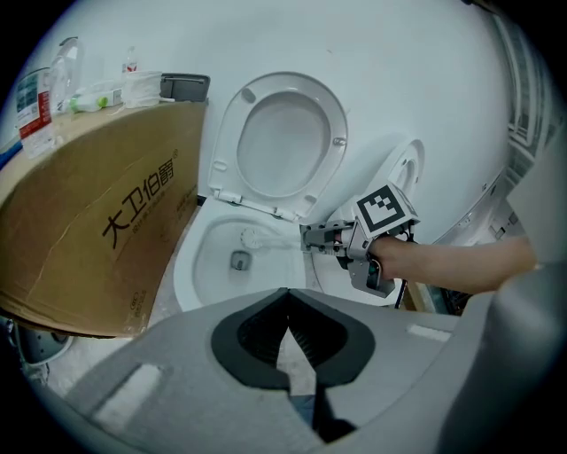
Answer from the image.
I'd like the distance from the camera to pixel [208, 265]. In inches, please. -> About 15.1 inches from the camera.
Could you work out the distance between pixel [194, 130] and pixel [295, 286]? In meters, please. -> 0.703 meters
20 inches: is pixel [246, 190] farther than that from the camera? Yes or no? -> no
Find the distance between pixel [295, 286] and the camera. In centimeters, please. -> The camera is 34.8 centimeters from pixel [295, 286].
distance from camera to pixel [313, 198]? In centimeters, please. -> 43.2 centimeters, roughly.
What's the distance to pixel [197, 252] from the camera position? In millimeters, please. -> Depth: 300 millimeters.
